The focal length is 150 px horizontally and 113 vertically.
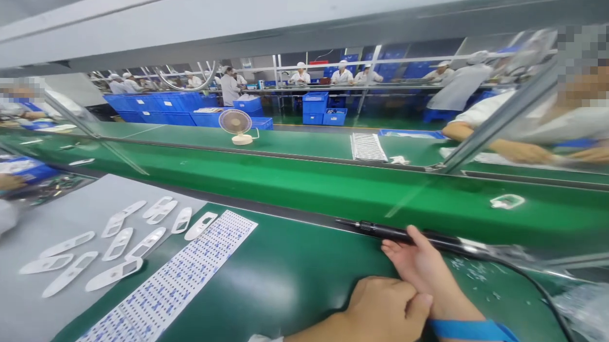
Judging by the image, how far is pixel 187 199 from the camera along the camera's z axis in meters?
0.453

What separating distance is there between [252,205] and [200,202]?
16.9cm

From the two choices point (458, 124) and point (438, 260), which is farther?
point (458, 124)

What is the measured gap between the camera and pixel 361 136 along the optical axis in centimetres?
83.6

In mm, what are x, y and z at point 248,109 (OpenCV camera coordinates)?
(-1263, -1825, 3161)

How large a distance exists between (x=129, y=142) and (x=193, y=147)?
20.29 inches

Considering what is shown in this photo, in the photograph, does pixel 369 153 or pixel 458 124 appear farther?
pixel 458 124

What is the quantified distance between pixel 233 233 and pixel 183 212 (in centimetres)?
19.2

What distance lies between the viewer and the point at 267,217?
40.5cm

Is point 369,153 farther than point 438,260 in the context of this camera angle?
Yes

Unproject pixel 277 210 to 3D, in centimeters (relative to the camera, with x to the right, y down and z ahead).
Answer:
(-8.0, 15.0, 42.9)

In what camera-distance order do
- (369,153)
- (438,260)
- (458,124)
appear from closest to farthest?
(438,260) → (369,153) → (458,124)

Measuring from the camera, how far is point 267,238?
35.6 cm

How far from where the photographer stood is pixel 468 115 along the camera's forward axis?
0.795 m

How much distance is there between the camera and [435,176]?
2.044ft

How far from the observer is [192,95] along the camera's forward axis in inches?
83.44

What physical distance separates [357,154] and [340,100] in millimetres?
4358

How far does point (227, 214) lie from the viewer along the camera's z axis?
16.12 inches

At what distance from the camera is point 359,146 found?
0.737 metres

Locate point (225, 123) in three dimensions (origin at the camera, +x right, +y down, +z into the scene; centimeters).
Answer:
(-39.3, -31.1, 69.8)

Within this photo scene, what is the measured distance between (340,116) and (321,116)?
488 mm

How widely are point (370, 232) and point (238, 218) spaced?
0.327 metres

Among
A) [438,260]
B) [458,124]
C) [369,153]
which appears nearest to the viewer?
[438,260]
